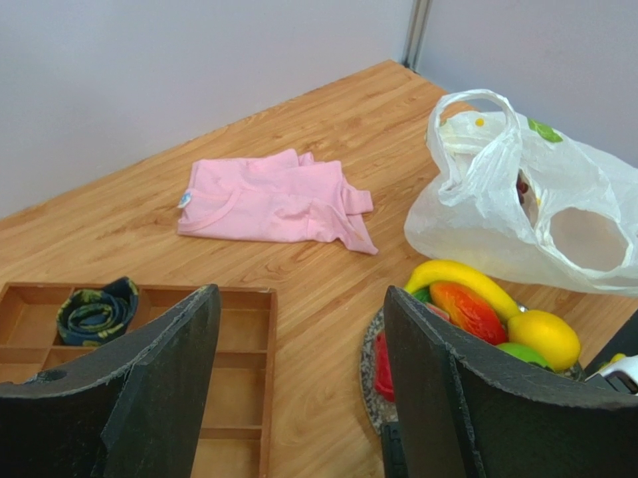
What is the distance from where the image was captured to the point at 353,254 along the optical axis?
0.65 metres

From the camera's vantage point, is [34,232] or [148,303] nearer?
[148,303]

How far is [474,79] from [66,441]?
1.05 metres

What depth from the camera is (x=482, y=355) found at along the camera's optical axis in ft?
0.29

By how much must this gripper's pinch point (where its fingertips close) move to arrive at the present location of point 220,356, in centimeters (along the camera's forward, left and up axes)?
(36.2, 11.2, -12.0)

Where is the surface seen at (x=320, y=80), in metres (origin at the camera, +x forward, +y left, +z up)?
(0.934, -0.002, 0.342)

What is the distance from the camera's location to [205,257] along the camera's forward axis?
633 millimetres

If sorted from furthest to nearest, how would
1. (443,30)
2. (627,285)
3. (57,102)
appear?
(443,30)
(57,102)
(627,285)

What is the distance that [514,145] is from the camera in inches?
20.94

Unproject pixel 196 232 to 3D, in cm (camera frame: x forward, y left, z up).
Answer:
(64.8, 18.7, 1.1)

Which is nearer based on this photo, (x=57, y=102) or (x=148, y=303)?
(x=148, y=303)

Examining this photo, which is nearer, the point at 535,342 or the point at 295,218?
the point at 535,342

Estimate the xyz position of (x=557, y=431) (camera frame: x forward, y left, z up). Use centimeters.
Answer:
(4.9, -2.7, -2.2)

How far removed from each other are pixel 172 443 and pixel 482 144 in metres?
0.62

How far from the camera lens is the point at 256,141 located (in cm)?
81.4

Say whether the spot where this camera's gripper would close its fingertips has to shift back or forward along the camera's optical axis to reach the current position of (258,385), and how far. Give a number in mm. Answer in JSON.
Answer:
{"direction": "forward", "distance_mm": 364}

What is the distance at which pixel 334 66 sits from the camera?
0.93m

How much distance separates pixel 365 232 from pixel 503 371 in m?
0.60

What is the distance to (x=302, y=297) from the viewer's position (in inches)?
23.54

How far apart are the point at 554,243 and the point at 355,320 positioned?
0.27 m

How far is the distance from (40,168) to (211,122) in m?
0.30

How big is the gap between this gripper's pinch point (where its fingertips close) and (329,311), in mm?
445

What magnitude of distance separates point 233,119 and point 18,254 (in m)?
0.44

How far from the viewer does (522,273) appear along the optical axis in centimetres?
54.2

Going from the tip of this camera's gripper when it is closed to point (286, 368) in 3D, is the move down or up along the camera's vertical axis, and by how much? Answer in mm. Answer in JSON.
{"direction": "down", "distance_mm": 140}

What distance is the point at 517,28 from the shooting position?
33.24 inches

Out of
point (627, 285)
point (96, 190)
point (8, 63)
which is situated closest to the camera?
point (627, 285)
